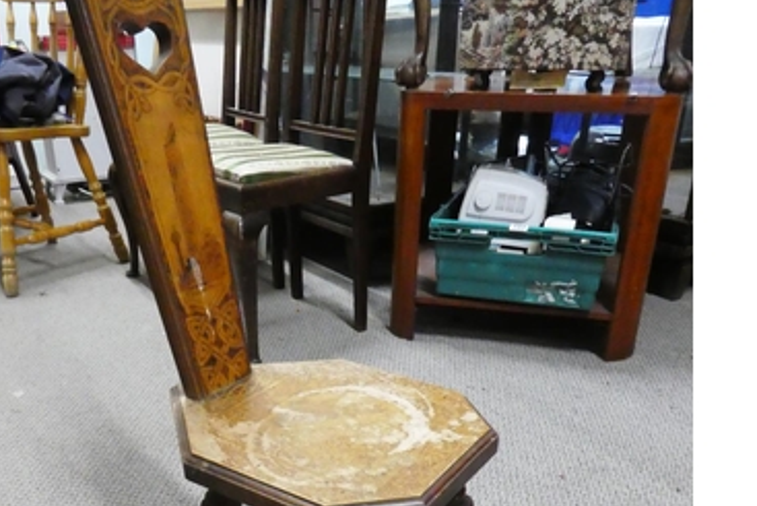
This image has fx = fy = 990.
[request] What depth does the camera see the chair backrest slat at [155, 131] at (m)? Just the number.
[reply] 1.13
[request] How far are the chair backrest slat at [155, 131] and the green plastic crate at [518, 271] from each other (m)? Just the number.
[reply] 0.96
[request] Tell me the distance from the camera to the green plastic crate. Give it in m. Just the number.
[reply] 1.89
